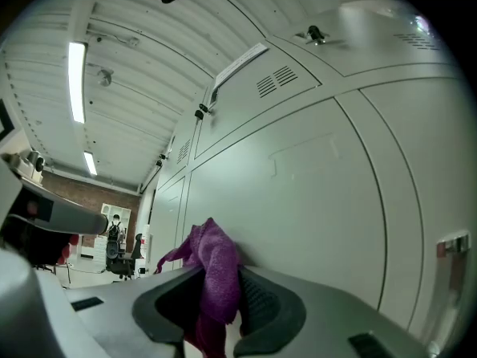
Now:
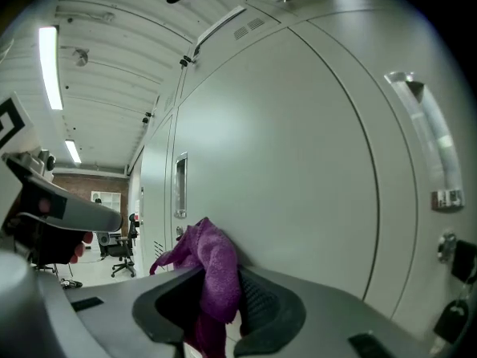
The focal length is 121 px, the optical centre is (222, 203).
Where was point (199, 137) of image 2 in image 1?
hidden
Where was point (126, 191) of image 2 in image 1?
[136, 208]
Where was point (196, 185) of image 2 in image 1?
hidden
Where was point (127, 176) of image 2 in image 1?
[140, 194]
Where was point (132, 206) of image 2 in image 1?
[141, 225]
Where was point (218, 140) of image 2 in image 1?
hidden
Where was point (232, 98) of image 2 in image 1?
[256, 212]
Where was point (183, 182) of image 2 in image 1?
hidden
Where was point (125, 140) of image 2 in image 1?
[142, 161]
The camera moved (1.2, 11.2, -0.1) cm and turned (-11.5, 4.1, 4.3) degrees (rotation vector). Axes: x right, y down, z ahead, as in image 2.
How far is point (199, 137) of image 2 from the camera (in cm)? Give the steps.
Match in image 1: hidden, so can't triangulate
Depth: about 16.2 cm
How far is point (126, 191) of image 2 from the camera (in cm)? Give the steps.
Match in image 1: (136, 208)
Lens distortion: too large to triangulate
Depth: about 351.0 cm
